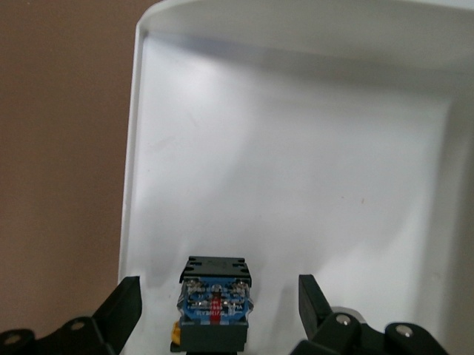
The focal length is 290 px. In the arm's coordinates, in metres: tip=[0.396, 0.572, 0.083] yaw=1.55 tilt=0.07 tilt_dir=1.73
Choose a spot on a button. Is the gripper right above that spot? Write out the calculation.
Button: at (215, 303)
Where the gripper would land: (220, 282)
Error right in the picture ≈ -0.002 m
Error up in the picture ≈ 0.003 m
Picture right, in the arm's axes = (cos(yaw), sin(yaw)) = (cos(1.55), sin(1.55)) = (0.021, 1.000)
Picture up, in the arm's axes = (-sin(yaw), cos(yaw)) = (-1.000, 0.021)
Move = error right × picture right + error up × picture up = -0.002 × (0.021, 1.000) + 0.003 × (-1.000, 0.021) = (-0.003, -0.002) m
Target = tip + move = (0.396, 0.572) + (-0.003, -0.002) = (0.393, 0.570) m
Distance to move = √((-0.003)² + (-0.002)²) = 0.004 m
Lined up (within 0.02 m)? 0.004 < 0.02, so yes
